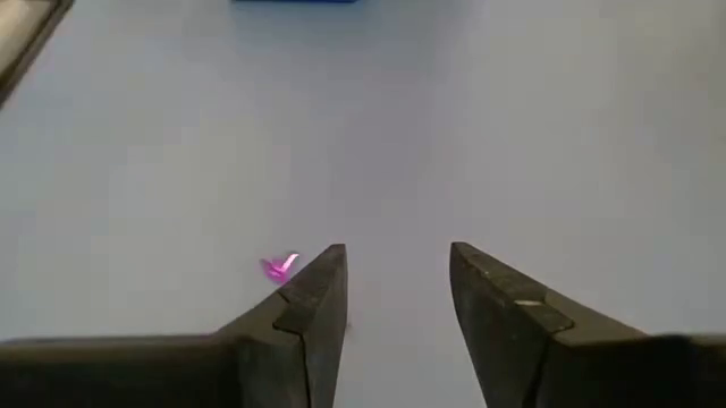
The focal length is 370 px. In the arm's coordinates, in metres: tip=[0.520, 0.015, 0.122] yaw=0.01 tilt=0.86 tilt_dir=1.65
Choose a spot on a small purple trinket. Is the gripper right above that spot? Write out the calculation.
Small purple trinket: pixel (279, 268)
Spot straight below the gripper: (397, 333)
Error right in the image ~ -0.073 m
Error up in the image ~ 0.041 m
Image right, in the arm's axes = (cos(yaw), sin(yaw)) = (cos(0.01), sin(0.01)) = (1.000, 0.010)
Image up, in the arm's axes = (-sin(yaw), cos(yaw)) = (-0.010, 1.000)
Move = error right * image right + error up * image up = -0.073 * (1.000, 0.010) + 0.041 * (-0.010, 1.000) = (-0.073, 0.040) m
New position = tip + move = (0.520, 0.015) + (-0.073, 0.040) = (0.447, 0.055) m
Distance to move = sqrt((-0.073)**2 + 0.040**2) = 0.083 m
Lined up (within 0.02 m)? 0.083 >= 0.02, so no
